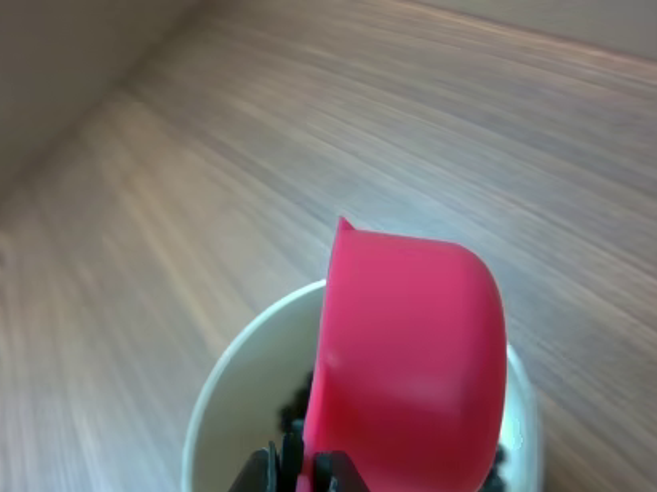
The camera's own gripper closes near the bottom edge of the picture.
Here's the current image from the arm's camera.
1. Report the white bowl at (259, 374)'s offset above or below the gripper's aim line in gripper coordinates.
down by 9.7 centimetres
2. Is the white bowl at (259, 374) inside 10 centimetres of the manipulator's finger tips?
no
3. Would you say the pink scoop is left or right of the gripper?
right
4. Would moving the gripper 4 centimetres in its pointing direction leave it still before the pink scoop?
no
